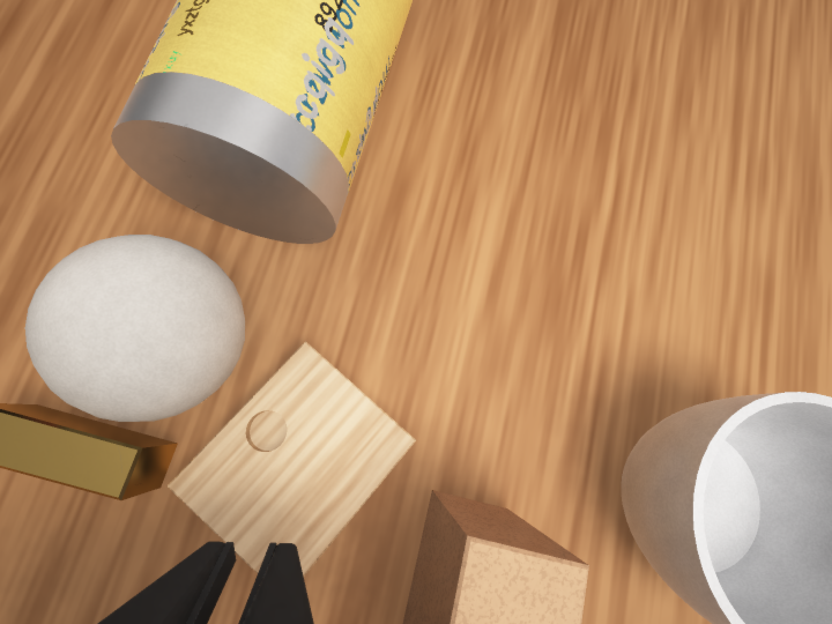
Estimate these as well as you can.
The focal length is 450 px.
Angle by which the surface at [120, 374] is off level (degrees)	36
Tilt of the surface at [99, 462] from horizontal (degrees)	0
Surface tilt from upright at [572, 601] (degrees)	90
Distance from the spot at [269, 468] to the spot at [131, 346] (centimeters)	6
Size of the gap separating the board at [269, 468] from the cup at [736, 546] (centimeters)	7
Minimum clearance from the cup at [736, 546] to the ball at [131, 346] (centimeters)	13
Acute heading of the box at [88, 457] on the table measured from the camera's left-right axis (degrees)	15
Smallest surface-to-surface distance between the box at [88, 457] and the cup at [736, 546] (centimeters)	15
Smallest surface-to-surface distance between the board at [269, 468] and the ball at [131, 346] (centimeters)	1
